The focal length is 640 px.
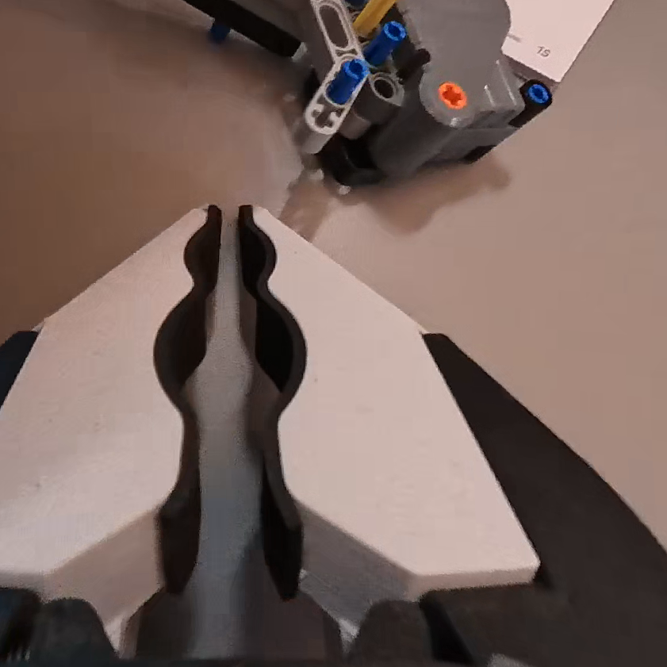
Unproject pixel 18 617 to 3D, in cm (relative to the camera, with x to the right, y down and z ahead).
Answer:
(-3.0, 2.6, 5.9)

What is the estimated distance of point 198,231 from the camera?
117mm

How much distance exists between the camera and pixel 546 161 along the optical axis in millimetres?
169

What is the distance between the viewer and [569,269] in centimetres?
16.4

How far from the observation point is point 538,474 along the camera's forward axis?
8.0 cm

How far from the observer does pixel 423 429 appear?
0.274 feet

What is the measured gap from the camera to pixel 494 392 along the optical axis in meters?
0.09

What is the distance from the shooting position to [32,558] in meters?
0.06

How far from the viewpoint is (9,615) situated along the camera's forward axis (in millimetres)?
58

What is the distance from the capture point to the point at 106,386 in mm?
82
